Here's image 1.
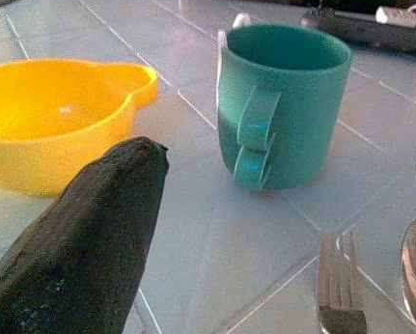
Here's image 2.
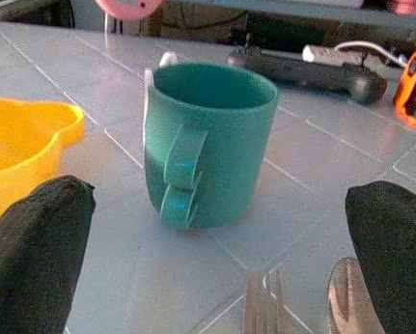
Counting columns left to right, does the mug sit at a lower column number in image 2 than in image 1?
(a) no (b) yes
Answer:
b
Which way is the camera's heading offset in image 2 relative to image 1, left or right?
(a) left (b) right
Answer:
b
